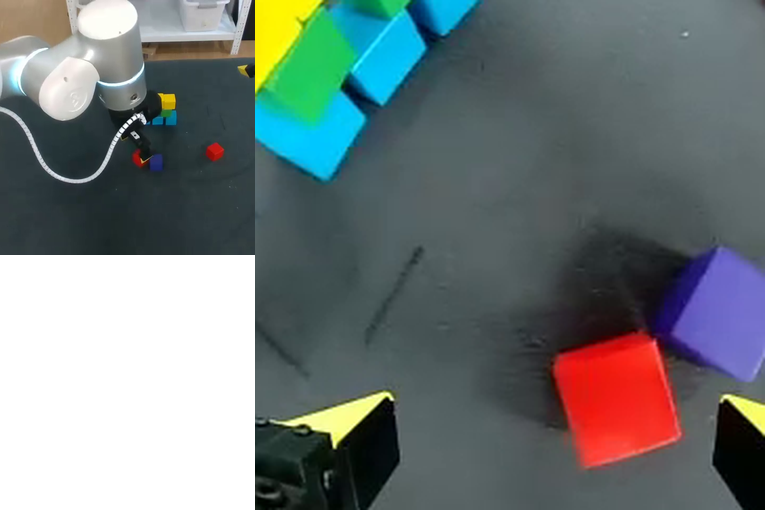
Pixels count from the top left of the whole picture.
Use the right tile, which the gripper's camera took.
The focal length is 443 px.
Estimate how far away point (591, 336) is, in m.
0.15
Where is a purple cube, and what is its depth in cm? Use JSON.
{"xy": [721, 313], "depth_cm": 11.8}
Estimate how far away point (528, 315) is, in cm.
14.8
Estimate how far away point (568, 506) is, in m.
0.14
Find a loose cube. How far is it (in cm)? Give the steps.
Location: (616, 400)
Endpoints: (563, 415), (668, 384)
Size in pixels = √((668 − 563)² + (415 − 384)²) = 109 px
True size ≈ 3.0 cm
Distance from the camera = focal length × true size ÷ size in pixels = 443 × 3.0 ÷ 109 = 12.2 cm
